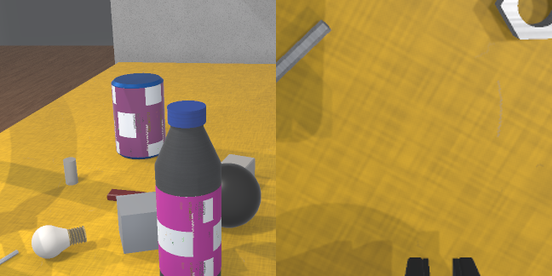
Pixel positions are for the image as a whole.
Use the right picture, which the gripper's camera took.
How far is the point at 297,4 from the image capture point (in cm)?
16.6

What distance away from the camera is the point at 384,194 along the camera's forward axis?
0.18m

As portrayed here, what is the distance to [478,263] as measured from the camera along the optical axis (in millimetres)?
192

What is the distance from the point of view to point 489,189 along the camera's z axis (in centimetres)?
18.5
